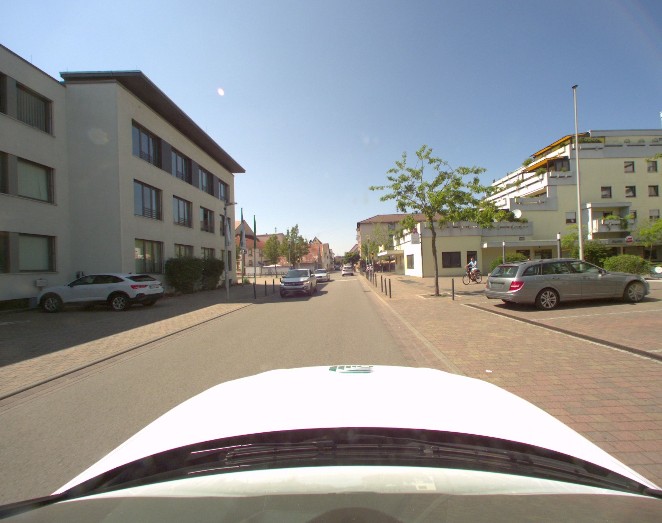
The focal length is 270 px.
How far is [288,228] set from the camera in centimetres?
3983

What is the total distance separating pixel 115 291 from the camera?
11.7 metres

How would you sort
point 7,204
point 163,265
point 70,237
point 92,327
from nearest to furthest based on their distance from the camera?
point 92,327 < point 7,204 < point 70,237 < point 163,265

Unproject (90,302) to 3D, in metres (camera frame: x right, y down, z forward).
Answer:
(-9.70, 1.63, 11.67)

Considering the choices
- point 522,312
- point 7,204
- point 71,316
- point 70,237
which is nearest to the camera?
point 522,312

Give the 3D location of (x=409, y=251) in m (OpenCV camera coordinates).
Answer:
(8.96, -1.12, 30.23)

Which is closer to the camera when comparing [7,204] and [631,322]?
[631,322]

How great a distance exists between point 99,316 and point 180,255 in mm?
7688

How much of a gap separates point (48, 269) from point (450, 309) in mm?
19067

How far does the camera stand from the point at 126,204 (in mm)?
14917

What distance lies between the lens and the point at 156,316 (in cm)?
1016

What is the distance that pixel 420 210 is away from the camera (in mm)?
13540

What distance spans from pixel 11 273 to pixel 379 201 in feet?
53.0

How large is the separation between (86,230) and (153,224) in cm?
297

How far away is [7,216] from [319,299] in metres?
13.4

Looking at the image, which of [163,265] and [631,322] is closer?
[631,322]

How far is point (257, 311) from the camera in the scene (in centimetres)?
1058

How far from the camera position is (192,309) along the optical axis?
38.4ft

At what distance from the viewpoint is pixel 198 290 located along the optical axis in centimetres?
1963

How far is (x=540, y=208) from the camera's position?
91.4ft

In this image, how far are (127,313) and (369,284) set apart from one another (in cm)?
1577

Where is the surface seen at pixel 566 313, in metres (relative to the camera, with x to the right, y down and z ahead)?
(6.30, 1.36, 6.83)
